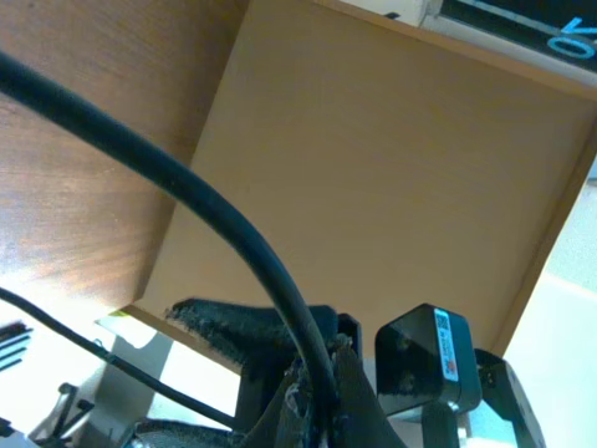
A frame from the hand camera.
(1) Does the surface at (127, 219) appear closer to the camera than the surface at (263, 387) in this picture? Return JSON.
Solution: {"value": false}
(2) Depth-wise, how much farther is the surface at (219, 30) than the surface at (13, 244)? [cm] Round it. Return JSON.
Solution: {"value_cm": 26}
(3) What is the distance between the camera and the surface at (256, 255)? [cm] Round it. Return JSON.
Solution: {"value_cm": 7}
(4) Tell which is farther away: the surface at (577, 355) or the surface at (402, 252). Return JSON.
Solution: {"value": "surface at (577, 355)"}
